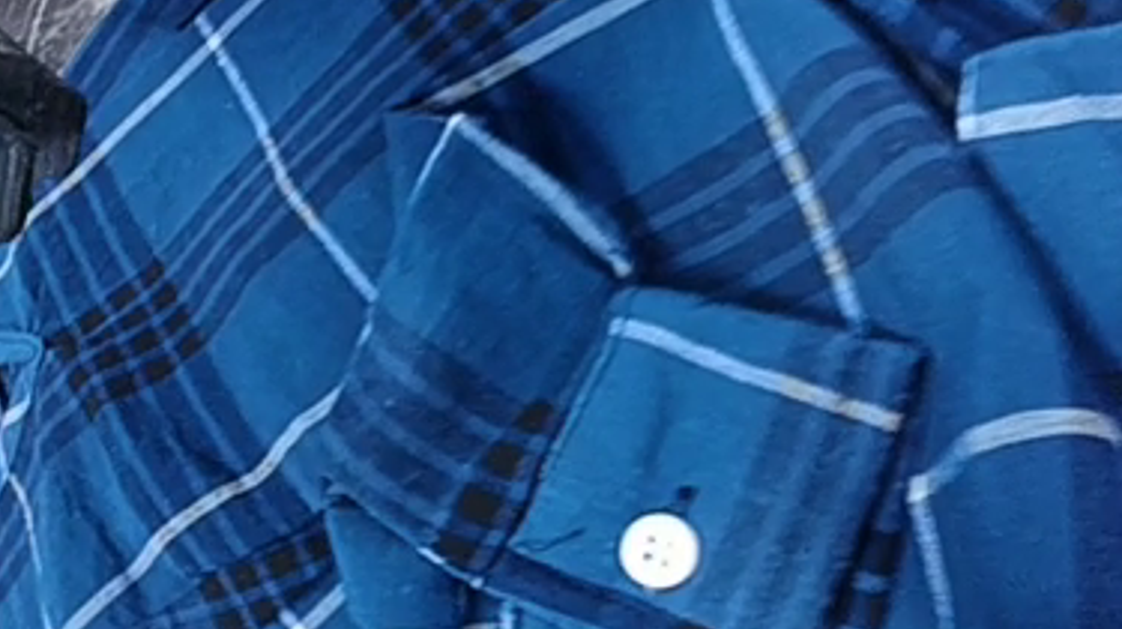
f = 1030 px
Question: Of the buttoned cuff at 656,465 and the white button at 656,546, which is smaller once you account for perspective?
Answer: white button

Question: which way does the white button move in the image to get to the plaid shirt at 869,61, up or down?
Answer: up

Question: Which way, left or right, should the white button be dragged across the image to reach the plaid shirt at 869,61?
Answer: right

Question: Seen from the wrist camera, is moving the buttoned cuff toward the plaid shirt at 869,61 a move to the right or to the left?
Answer: right

